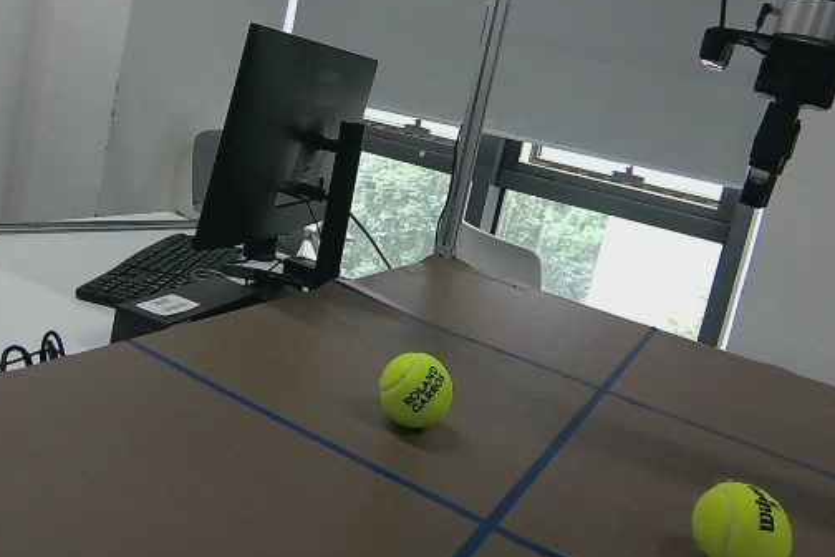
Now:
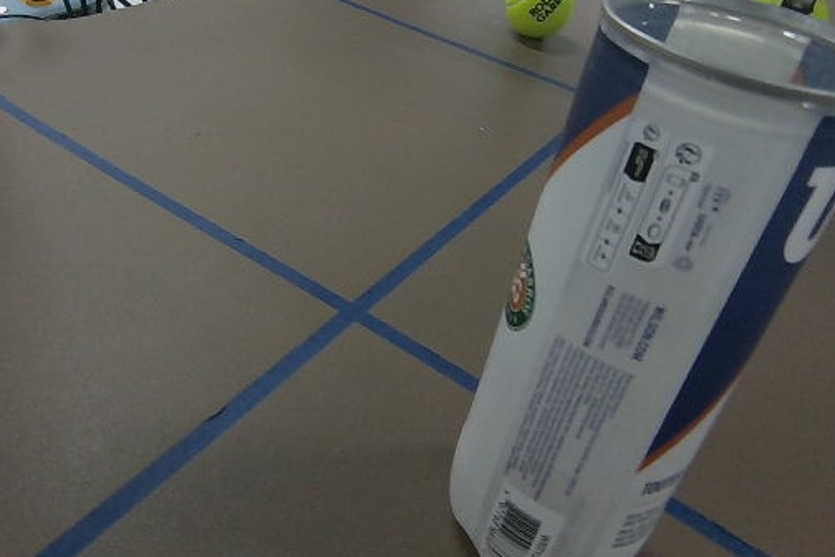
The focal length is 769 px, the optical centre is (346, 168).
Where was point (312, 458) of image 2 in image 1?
out of view
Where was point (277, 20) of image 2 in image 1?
[111, 410]
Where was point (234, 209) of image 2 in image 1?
out of view
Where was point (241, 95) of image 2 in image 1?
[26, 534]
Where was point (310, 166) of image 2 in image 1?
out of view
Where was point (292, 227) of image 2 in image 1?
out of view
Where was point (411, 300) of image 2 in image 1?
out of view
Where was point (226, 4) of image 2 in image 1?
[54, 387]
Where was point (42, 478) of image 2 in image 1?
out of view
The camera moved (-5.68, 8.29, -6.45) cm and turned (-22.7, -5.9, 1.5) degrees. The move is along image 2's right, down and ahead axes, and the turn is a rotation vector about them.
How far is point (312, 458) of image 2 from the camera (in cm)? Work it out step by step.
Same point in image 1: out of view, so can't triangulate
Estimated depth ≈ 32.1 cm
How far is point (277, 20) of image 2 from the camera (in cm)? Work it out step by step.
Same point in image 1: (111, 410)
Lens distortion: small
Without the rotation = (111, 410) rotated by (22.7, 5.9, -1.5) degrees = (206, 100)
Disparity in y = 100 − 20 = 80 px
Pixels from centre = 100 − 168 = -68 px
Depth = (focal length × move down − pixels from centre × move ahead) / disparity = (769 × 8.29 − (-68) × (-6.45)) / 80 = (6375.01 − 438.6) / 80 = 5936.41 / 80 = 74.2 cm
